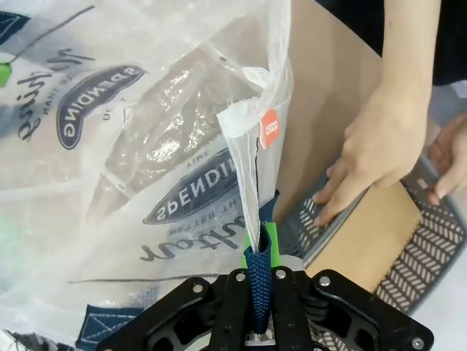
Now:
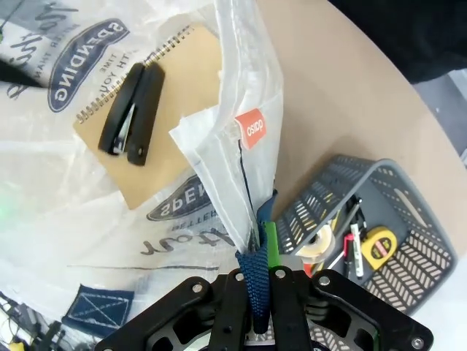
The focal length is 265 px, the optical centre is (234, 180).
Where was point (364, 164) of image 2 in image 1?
hidden
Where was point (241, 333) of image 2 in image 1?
on the gripper
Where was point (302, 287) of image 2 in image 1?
on the gripper
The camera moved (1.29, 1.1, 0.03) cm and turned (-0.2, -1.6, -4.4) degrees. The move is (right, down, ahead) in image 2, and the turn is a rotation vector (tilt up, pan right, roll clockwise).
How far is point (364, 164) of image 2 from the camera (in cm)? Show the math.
Same point in image 1: hidden, so can't triangulate
Estimated depth ~ 25.4 cm
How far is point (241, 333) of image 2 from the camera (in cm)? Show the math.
Same point in image 1: it moves with the camera, so can't triangulate
Estimated depth ~ 7.3 cm
